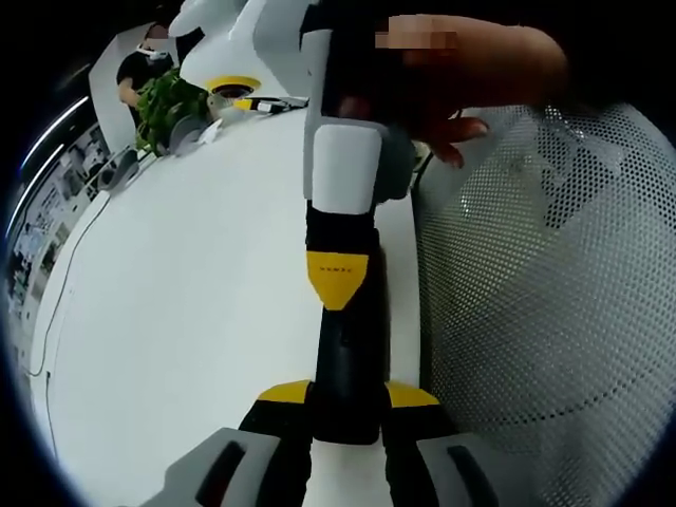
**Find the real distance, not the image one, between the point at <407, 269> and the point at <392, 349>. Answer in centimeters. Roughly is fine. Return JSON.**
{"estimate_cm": 6}

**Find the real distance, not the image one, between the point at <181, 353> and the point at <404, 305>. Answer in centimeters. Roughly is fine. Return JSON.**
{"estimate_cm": 17}

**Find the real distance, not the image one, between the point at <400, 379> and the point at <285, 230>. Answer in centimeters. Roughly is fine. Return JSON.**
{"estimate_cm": 15}

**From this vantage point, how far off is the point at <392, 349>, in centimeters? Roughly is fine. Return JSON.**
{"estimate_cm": 13}

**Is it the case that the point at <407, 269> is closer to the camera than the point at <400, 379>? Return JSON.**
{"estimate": false}

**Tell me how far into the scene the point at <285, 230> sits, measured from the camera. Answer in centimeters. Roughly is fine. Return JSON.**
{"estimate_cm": 19}

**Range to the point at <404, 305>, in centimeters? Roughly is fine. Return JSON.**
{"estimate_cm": 15}

